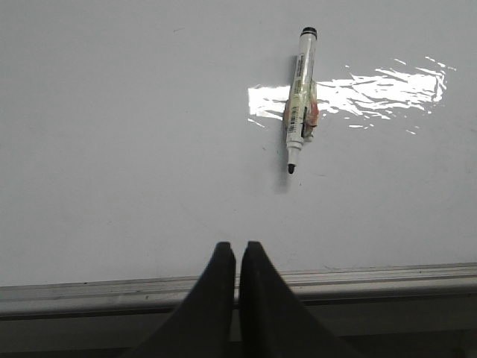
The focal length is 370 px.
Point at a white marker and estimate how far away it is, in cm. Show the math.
Location: (299, 102)
Edges: (289, 98), (309, 102)
Span in pixels = sqrt((309 - 289)**2 + (102 - 98)**2) = 20 px
Physical span ~ 1.7 cm
Depth = focal length * physical span / span in pixels = 370 * 1.7 / 20 = 31.4 cm
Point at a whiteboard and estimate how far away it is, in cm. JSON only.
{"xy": [143, 158], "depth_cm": 32.1}
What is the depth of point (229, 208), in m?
0.31
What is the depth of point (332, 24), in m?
0.36
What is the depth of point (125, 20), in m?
0.37
